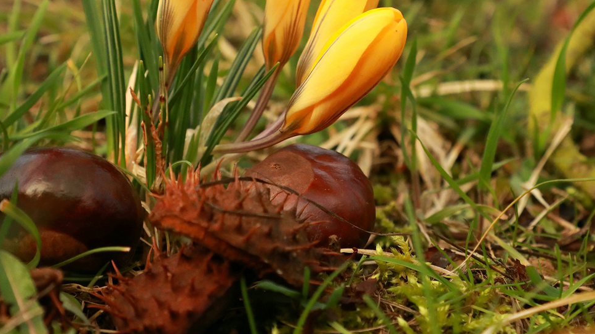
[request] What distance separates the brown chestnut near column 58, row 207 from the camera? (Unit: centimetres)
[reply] 14.7
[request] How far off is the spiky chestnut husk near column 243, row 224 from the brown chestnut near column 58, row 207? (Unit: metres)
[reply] 0.036
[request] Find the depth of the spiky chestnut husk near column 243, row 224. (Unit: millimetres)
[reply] 141
